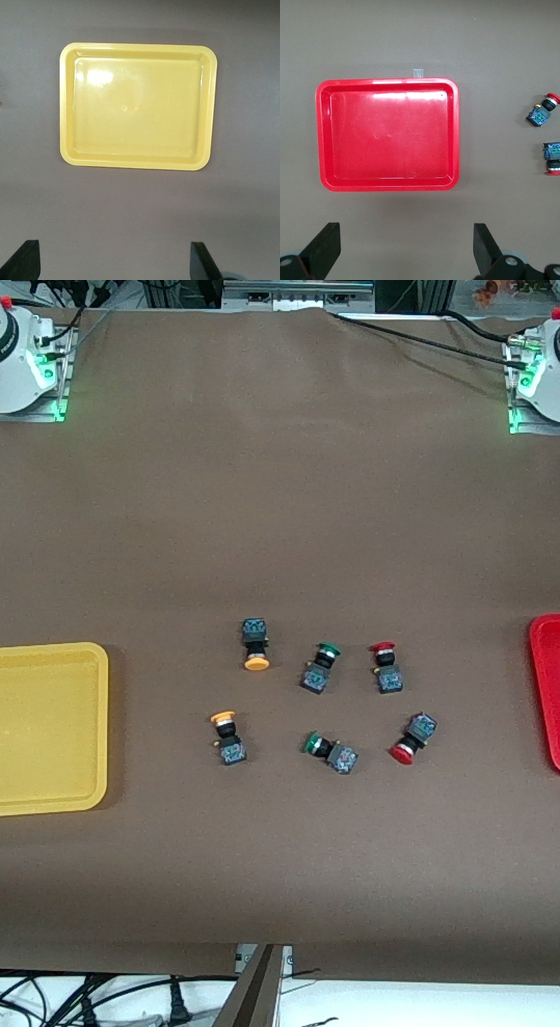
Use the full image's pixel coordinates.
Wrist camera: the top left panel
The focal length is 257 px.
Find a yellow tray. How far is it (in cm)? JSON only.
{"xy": [138, 106], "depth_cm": 58.3}
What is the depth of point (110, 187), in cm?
61.2
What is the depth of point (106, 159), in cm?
59.1
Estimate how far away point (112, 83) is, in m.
0.578
